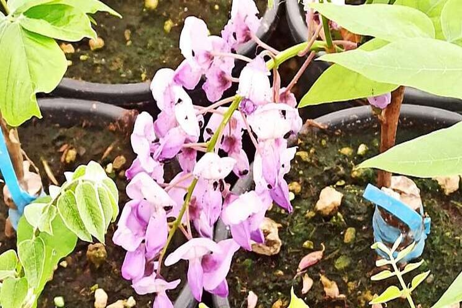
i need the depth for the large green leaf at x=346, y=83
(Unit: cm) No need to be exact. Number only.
58
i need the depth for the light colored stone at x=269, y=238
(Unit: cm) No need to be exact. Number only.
84
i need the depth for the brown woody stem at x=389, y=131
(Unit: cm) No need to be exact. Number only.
69
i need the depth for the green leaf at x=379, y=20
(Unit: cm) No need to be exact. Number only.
51
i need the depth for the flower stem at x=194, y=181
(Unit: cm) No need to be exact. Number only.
58
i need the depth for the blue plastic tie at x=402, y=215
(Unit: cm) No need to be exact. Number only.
72
